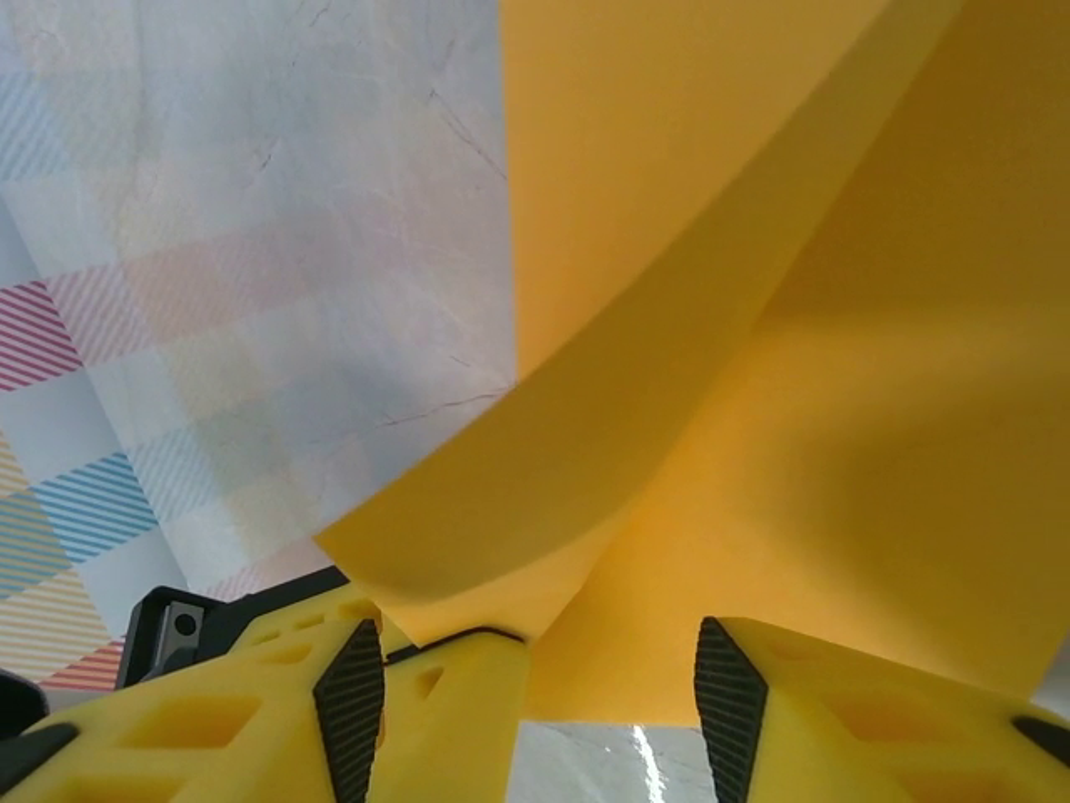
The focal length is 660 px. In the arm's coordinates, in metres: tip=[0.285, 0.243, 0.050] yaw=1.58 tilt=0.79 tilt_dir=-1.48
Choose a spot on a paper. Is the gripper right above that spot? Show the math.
Paper: at (803, 335)
Spot straight below the gripper: (692, 523)
Error right in the picture ≈ 0.012 m
Error up in the picture ≈ 0.040 m
Picture right, in the arm's axes = (cos(yaw), sin(yaw)) = (cos(1.58), sin(1.58)) = (-0.009, 1.000)
Picture up, in the arm's axes = (-sin(yaw), cos(yaw)) = (-1.000, -0.009)
Move = error right * picture right + error up * picture up = 0.012 * (-0.009, 1.000) + 0.040 * (-1.000, -0.009) = (-0.040, 0.012) m
Goal = tip + move = (0.285, 0.243) + (-0.040, 0.012) = (0.245, 0.255) m
Distance to move = sqrt((-0.040)^2 + 0.012^2) = 0.042 m
Lined up (within 0.02 m)? 0.042 >= 0.02, so no
